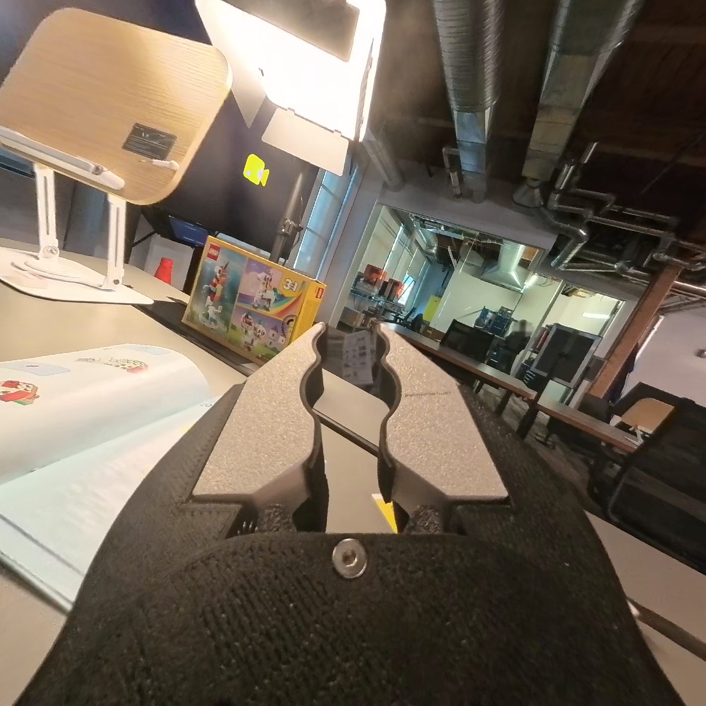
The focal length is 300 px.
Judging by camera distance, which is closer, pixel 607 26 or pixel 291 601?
pixel 291 601

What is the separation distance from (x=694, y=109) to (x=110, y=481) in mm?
4446

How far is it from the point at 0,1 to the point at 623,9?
9.193 ft

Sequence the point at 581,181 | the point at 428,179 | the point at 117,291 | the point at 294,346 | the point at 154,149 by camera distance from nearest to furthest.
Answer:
1. the point at 294,346
2. the point at 154,149
3. the point at 117,291
4. the point at 581,181
5. the point at 428,179

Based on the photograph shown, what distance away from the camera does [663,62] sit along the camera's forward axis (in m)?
2.291

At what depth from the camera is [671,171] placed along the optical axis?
10.318 feet

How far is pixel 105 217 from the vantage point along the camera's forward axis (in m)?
2.140

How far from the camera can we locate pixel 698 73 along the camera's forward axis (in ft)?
7.497

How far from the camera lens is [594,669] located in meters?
0.039

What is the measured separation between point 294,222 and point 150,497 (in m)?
0.708

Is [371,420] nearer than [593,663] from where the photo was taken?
No

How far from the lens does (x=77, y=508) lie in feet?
0.484

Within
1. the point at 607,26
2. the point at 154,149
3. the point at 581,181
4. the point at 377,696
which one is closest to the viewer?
the point at 377,696

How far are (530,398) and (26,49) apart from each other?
2274 mm

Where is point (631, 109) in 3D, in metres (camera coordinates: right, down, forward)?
(2.572, -2.248, 2.733)

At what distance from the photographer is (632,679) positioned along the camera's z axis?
0.134ft

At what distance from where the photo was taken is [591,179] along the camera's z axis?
11.824 ft

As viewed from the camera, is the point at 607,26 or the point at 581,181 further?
the point at 581,181

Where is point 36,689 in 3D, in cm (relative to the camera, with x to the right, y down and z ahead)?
(-4.3, 4.6, 4.1)

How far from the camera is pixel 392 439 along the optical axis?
7.6cm

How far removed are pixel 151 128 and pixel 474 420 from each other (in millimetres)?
531

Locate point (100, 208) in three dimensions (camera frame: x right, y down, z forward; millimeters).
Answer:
(-1788, -1031, 2107)

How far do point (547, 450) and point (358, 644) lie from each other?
4293 millimetres
